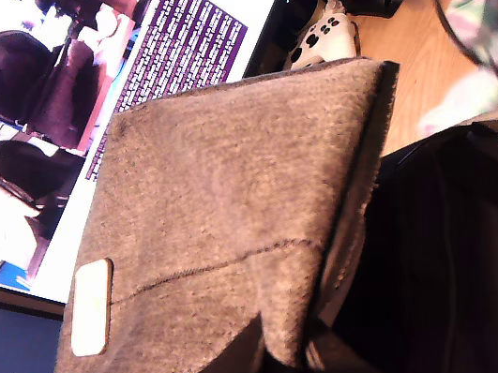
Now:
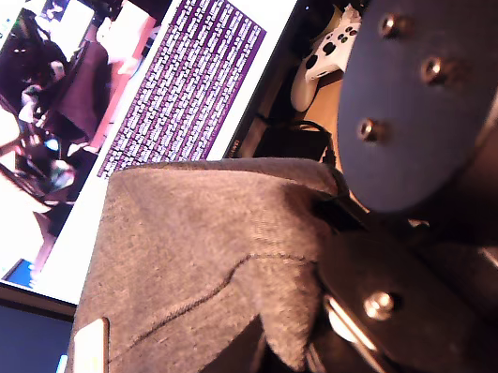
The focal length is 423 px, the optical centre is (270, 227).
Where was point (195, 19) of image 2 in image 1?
[174, 18]
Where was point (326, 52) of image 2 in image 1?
[310, 45]
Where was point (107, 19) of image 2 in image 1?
[86, 28]
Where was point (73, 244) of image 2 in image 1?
[66, 246]
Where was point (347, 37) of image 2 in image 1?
[329, 28]
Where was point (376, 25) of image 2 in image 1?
out of view
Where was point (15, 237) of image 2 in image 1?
[8, 242]
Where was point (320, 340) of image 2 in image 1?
on the gripper
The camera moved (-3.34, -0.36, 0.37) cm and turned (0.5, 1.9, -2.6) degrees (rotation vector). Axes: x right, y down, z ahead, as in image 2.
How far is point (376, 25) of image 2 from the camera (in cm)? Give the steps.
Match in image 1: out of view, so can't triangulate
Depth ≈ 10.3 cm
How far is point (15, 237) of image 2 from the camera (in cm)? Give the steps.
Match in image 1: (8, 242)
Lens distortion: small
Without the rotation = (8, 242) rotated by (-0.5, -1.9, 2.6) degrees = (-12, 234)
Disparity in x = -12 - 15 = -27 px
Pixels from centre = -12 - 270 = -282 px
Depth = (focal length × move right - pixels from centre × move ahead) / disparity = (423 × (-3.34) - (-282) × 0.37) / (-27) = (-1412.82 - (-104.34)) / (-27) = -1308.48 / (-27) = 48.5 cm
